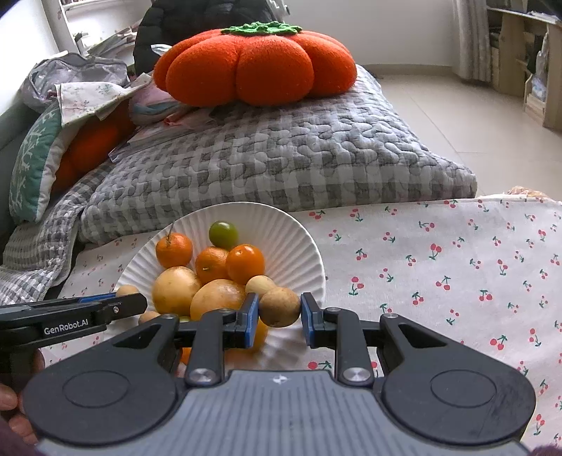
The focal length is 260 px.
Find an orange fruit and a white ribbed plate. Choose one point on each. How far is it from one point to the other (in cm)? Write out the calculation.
Orange fruit: pixel (244, 260), depth ≈ 20.7 cm
White ribbed plate: pixel (293, 260), depth ≈ 21.0 cm
Offset in the image plane ≈ 3.9 cm
Depth offset = 21.0 - 20.7 = 0.3 cm
Straight-line distance = sqrt(offset in the image plane^2 + depth offset^2) = sqrt(3.9^2 + 0.3^2) = 3.9 cm
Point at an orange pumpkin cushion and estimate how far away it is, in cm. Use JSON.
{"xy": [274, 64], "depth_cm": 29.7}
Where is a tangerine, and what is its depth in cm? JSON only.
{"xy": [174, 249], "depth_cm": 23.6}
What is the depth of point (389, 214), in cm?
25.5
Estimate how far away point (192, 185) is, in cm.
31.2
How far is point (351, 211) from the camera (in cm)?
26.9
